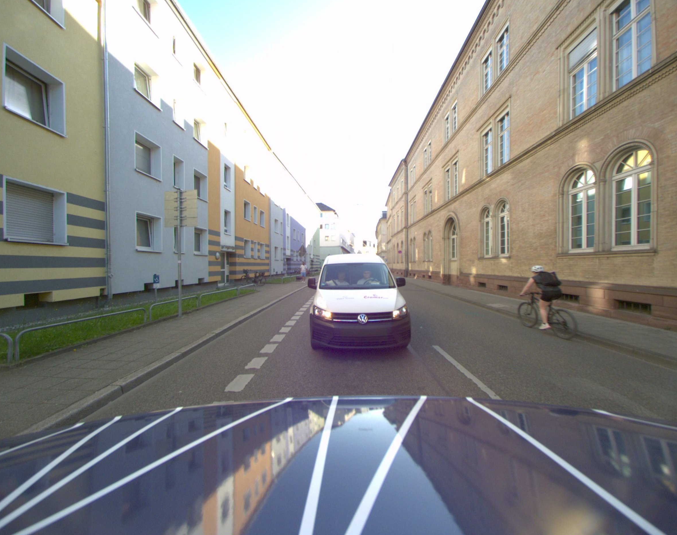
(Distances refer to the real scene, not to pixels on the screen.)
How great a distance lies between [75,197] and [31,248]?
5.64ft

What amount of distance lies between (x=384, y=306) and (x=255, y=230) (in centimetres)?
1790

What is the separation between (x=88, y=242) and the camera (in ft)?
23.8

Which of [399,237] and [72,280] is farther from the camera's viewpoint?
[399,237]

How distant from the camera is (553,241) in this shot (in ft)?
29.7

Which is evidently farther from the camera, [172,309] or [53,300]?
[172,309]

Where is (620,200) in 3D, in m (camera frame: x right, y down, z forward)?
(7.73, -1.83, 7.19)

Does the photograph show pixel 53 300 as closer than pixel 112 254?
Yes

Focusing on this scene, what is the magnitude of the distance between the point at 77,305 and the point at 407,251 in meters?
28.7

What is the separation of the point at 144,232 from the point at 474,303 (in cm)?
1352

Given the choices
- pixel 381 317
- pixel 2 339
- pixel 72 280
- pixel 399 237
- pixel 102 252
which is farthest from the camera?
pixel 399 237

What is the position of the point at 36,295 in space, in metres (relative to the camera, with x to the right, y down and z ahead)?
(-7.00, 0.65, 5.98)

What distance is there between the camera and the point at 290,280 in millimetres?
23091

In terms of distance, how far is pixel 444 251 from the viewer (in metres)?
19.4

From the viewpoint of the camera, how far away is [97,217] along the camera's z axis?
7.53m

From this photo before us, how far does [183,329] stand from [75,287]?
11.1ft

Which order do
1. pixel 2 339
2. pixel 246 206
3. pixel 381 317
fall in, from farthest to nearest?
pixel 246 206 → pixel 2 339 → pixel 381 317

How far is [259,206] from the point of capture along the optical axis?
2106 cm

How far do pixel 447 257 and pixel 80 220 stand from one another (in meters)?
19.5

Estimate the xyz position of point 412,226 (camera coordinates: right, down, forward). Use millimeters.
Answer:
(8192, -4550, 28924)

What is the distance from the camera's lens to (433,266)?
72.1ft

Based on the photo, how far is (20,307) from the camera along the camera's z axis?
568 centimetres

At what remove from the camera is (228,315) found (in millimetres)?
8326
